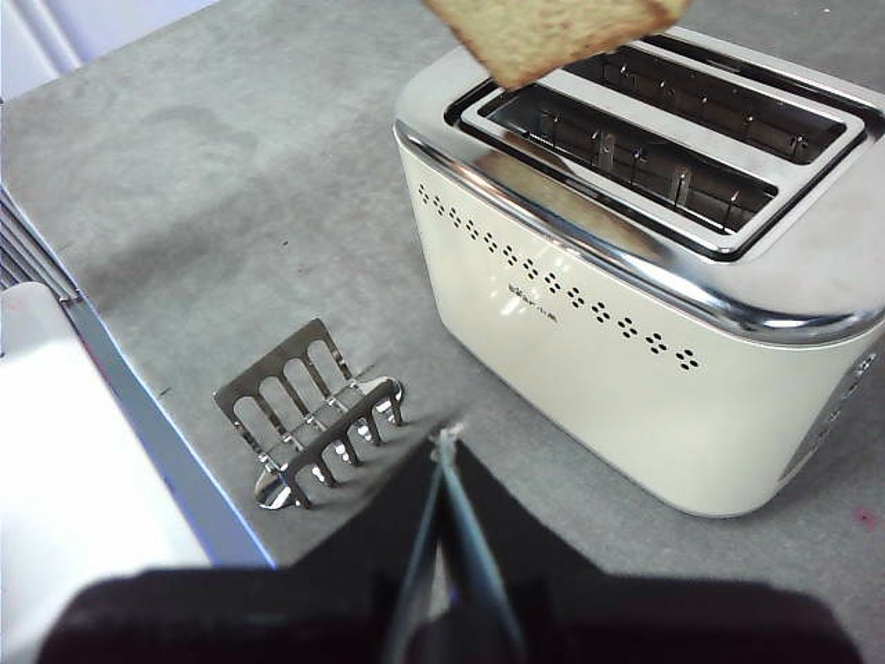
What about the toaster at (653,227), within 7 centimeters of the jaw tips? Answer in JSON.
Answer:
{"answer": false}
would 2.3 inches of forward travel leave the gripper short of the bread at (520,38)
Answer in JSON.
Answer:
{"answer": true}
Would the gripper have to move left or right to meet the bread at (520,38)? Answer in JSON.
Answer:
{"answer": "right"}
